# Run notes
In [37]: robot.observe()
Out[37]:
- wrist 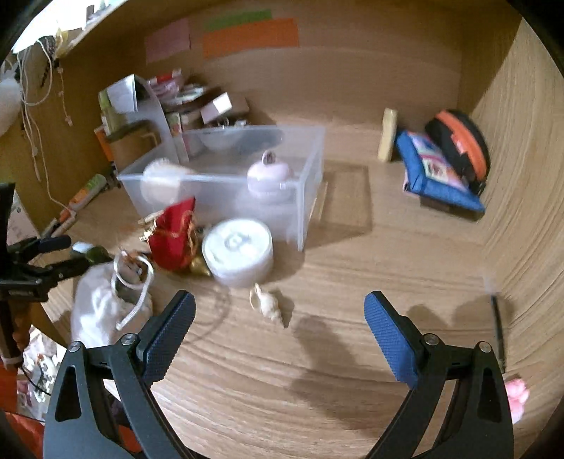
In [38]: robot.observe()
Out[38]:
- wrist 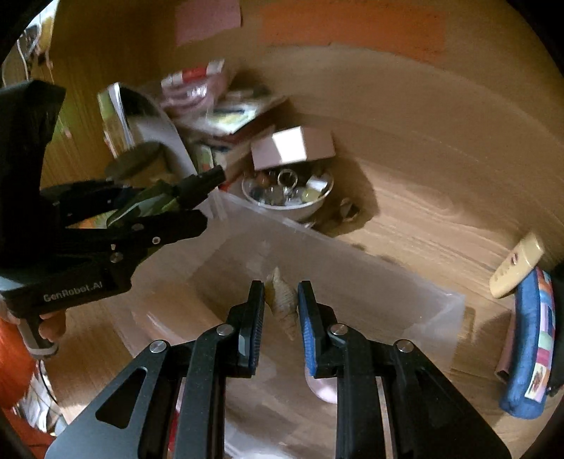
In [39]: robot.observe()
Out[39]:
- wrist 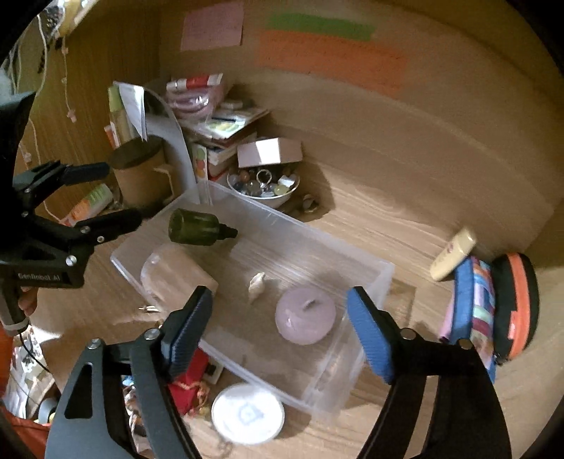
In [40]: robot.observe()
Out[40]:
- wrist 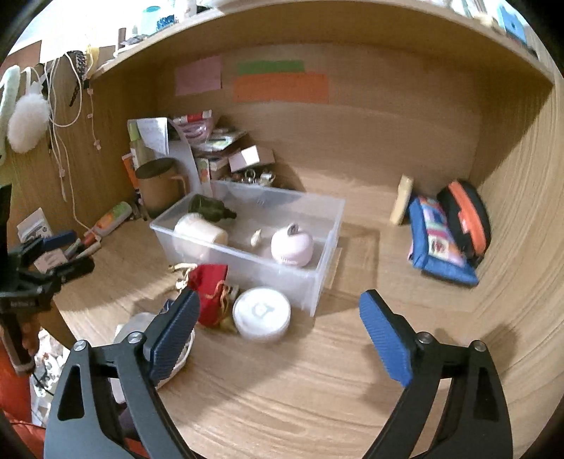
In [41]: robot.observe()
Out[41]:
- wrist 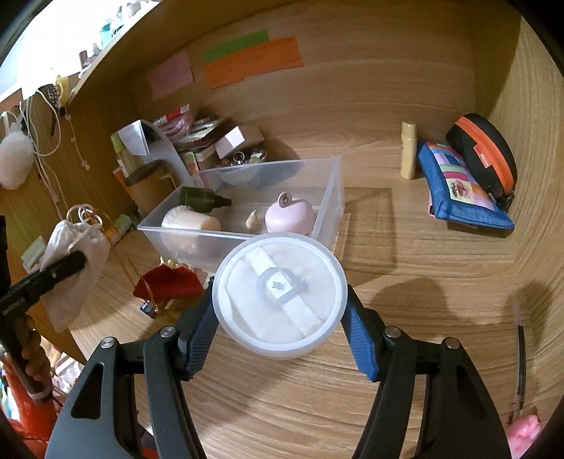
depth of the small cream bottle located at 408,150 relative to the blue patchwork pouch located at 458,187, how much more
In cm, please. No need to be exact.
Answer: About 10 cm.
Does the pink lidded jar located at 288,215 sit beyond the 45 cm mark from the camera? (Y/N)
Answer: N.
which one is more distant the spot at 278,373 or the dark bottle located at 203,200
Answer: The dark bottle located at 203,200.
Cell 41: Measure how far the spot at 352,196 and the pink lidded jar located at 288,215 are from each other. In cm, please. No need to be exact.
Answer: About 13 cm.
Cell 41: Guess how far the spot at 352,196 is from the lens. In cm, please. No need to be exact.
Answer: About 33 cm.
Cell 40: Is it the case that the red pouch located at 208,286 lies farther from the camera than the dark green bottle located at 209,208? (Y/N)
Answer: N.
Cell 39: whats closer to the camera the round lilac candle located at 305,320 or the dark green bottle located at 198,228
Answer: The round lilac candle.
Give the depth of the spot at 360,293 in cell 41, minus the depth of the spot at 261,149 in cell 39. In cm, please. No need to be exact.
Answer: -8 cm.
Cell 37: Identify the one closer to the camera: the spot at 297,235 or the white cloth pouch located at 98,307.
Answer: The white cloth pouch located at 98,307.
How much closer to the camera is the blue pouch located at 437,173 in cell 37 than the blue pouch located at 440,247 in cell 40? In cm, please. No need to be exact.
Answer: 4 cm.
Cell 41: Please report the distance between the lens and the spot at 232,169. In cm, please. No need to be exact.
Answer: About 33 cm.
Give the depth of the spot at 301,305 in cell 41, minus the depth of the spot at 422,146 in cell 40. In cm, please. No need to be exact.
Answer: -23 cm.
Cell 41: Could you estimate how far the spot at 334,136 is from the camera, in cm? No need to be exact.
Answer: About 37 cm.
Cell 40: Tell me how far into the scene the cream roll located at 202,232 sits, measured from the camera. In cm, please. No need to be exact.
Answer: About 29 cm.
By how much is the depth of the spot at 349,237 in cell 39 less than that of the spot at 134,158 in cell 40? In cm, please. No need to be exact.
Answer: 6 cm.
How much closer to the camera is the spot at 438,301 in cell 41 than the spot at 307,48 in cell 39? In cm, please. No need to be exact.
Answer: 4 cm.
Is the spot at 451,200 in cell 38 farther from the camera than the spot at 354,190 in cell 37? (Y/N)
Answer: N.
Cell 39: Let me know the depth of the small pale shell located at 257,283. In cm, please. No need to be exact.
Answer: About 25 cm.
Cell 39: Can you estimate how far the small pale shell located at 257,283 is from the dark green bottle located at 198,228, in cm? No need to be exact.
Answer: About 9 cm.
